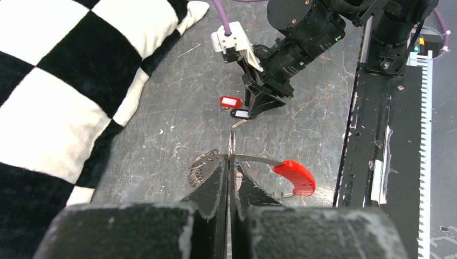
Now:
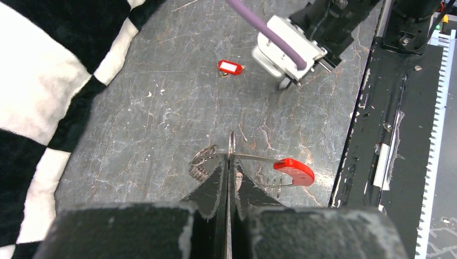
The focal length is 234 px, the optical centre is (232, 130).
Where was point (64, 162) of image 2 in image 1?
[89, 197]
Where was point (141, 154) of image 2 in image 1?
[156, 186]
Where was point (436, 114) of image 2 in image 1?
[423, 128]
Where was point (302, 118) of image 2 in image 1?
[298, 142]
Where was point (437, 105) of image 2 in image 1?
[423, 120]
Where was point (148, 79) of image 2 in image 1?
[159, 118]
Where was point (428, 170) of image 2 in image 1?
[422, 182]
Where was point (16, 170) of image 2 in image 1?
[51, 207]
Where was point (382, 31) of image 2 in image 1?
[364, 57]
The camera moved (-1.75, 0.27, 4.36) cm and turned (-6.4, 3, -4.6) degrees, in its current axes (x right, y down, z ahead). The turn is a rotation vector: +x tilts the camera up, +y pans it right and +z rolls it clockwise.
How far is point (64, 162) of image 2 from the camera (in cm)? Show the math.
In image 1: (89, 197)
Lens distortion: small
Corrected for the turn = (89, 197) rotated by (6.4, -3, 4.6) degrees = (71, 159)
Disparity in x = 71 - 64 = 7 px, too small to triangulate
Estimated depth ≈ 38.5 cm
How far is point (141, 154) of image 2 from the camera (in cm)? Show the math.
In image 1: (156, 186)
Lens distortion: small
Corrected for the turn = (156, 186) rotated by (6.4, -3, 4.6) degrees = (141, 153)
Disparity in y = 153 - 154 = -1 px, too small to triangulate
Estimated depth ≈ 39.1 cm
